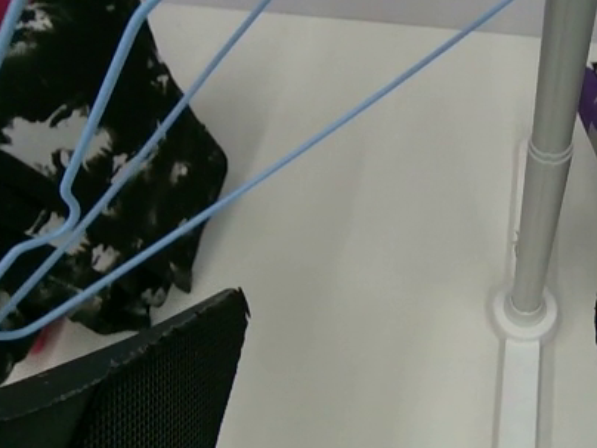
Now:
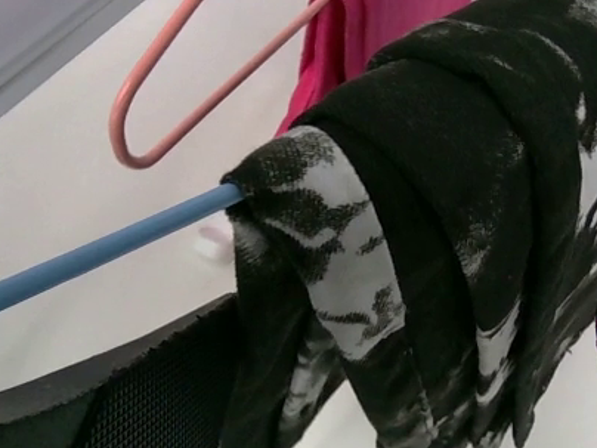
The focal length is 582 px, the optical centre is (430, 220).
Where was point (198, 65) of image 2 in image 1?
out of view
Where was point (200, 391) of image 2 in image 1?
on the gripper
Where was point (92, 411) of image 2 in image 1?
on the gripper
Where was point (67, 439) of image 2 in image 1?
on the gripper
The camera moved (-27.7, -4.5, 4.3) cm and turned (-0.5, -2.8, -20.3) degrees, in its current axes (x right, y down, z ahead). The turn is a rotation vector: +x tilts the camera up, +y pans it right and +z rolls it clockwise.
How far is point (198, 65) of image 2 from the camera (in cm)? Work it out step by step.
In image 1: out of view, so can't triangulate
Depth ≈ 58.0 cm
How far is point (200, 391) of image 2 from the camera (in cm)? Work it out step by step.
In image 1: it moves with the camera, so can't triangulate
Depth ≈ 11.8 cm
